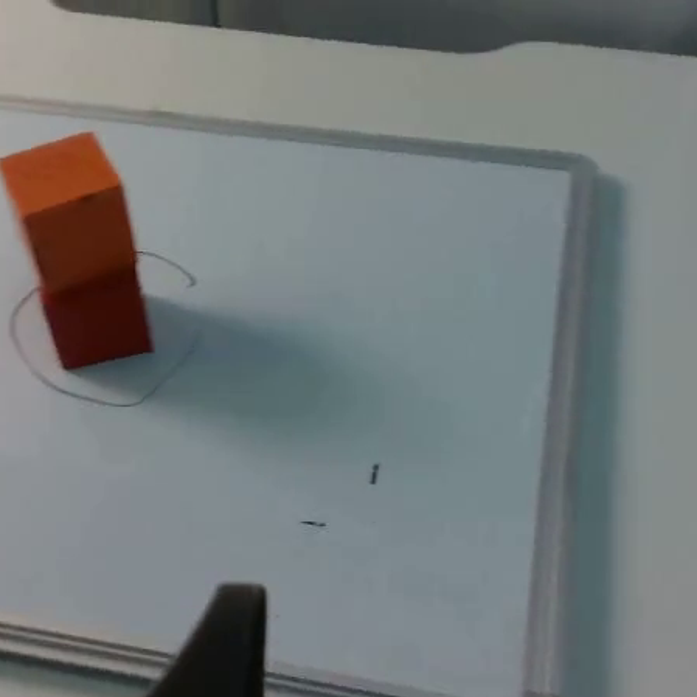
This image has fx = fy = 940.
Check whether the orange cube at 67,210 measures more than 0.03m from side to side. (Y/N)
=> Y
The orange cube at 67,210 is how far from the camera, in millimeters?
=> about 434mm
